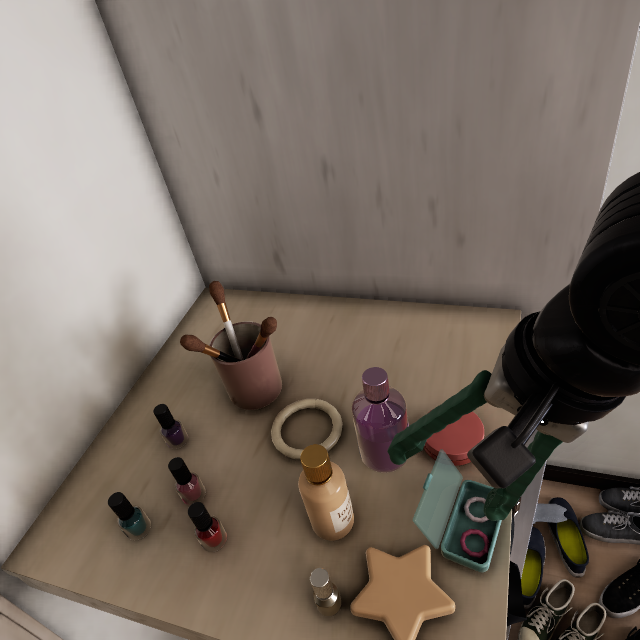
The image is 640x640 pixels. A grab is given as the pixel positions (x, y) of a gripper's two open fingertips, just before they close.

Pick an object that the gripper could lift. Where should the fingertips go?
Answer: [[245, 342], [295, 332]]

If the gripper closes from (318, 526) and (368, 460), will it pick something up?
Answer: No

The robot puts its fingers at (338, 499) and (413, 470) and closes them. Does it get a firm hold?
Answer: No

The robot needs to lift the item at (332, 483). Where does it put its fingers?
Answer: [[294, 488], [348, 471]]

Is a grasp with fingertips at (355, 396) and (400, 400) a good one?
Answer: Yes

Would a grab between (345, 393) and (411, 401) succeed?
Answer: Yes

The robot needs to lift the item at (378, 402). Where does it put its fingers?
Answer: [[353, 400], [401, 395]]

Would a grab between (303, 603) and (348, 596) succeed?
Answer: Yes

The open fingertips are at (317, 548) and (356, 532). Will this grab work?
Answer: No

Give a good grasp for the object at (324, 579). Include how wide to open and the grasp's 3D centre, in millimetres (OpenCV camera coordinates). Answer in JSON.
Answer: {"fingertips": [[304, 605], [346, 585]], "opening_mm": 38, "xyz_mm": [5, 231, 432]}

